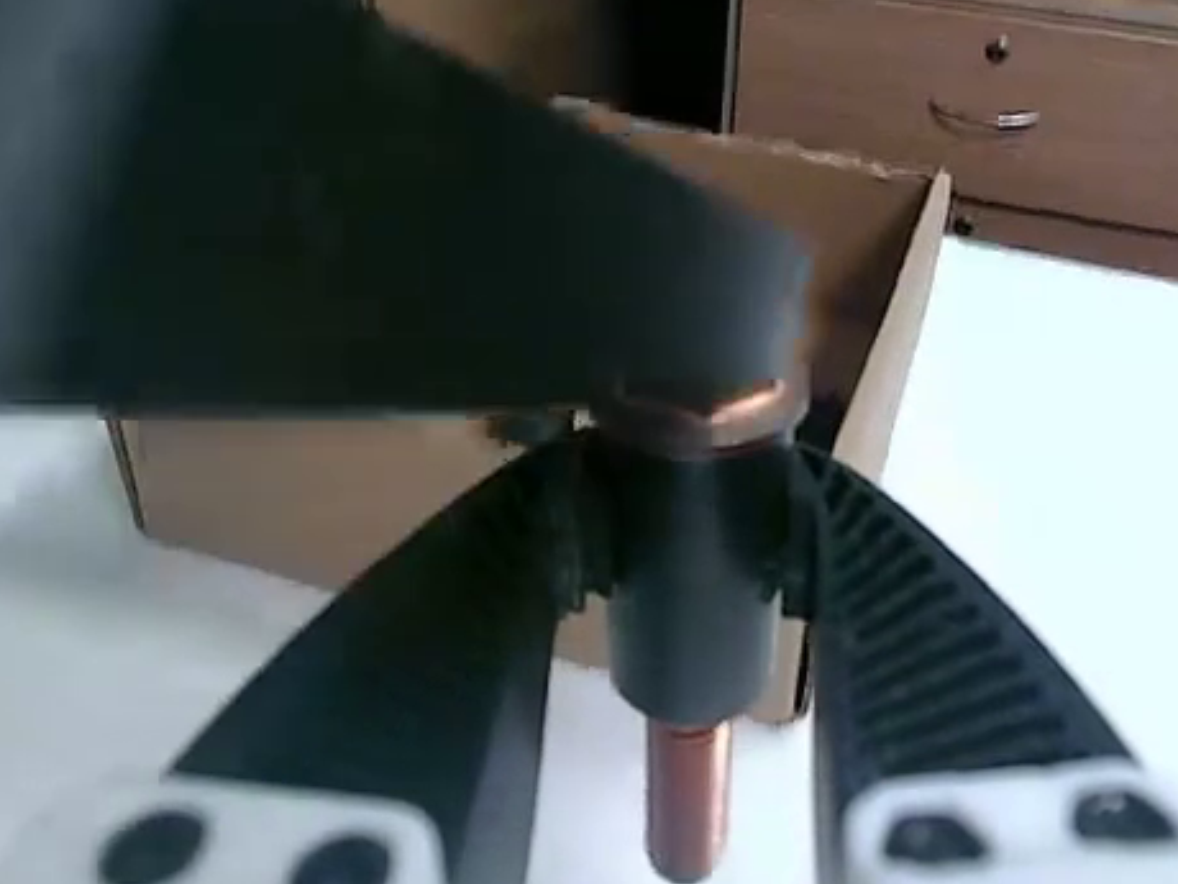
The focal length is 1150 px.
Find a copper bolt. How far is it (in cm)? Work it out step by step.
Location: (690, 810)
Edges: (646, 803), (728, 803)
Apparent size = 728 - 646 = 82 px
Actual size ~ 1.0 cm
Distance = focal length * actual size / apparent size = 1150 * 1.0 / 82 = 14.0 cm
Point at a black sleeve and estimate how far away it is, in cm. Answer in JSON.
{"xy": [692, 608], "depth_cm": 12.3}
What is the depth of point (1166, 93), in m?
1.034
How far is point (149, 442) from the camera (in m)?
0.232
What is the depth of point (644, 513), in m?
0.119
